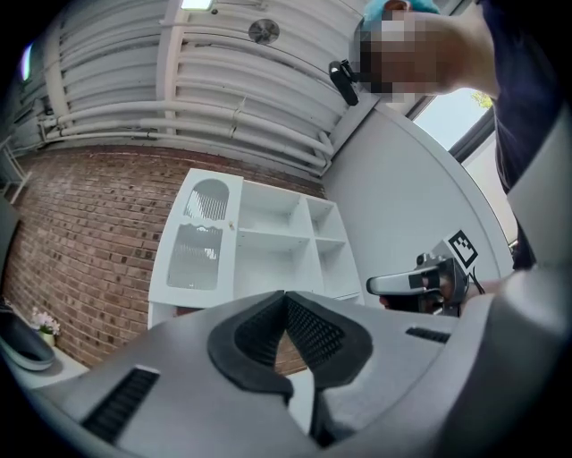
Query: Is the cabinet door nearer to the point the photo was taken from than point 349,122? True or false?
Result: true
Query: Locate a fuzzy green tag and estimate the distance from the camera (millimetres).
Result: I can't find the fuzzy green tag in this picture.
